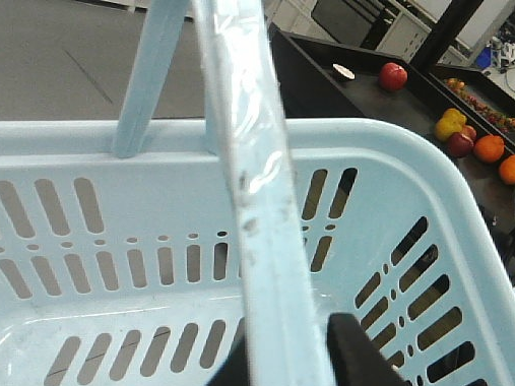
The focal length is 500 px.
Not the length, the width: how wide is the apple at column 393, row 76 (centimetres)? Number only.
9.1

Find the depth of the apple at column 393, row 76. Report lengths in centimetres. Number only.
165.6

